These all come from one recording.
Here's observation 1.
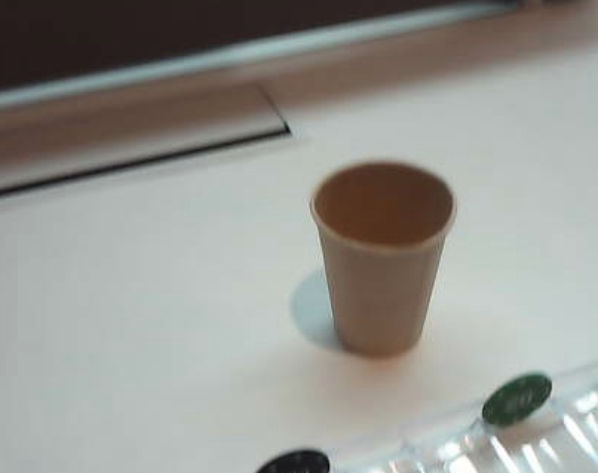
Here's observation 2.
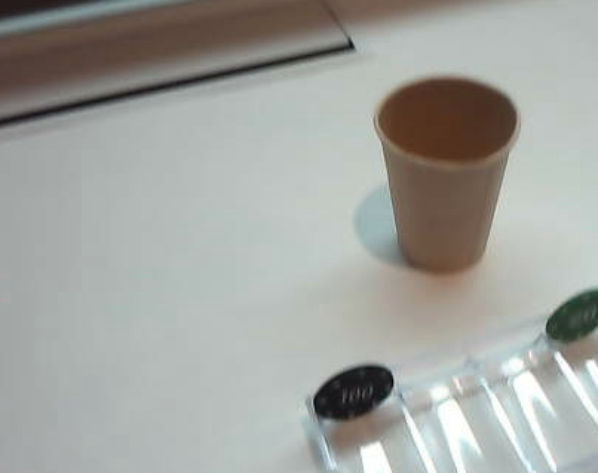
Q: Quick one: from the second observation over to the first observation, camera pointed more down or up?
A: up
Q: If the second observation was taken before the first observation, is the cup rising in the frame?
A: no
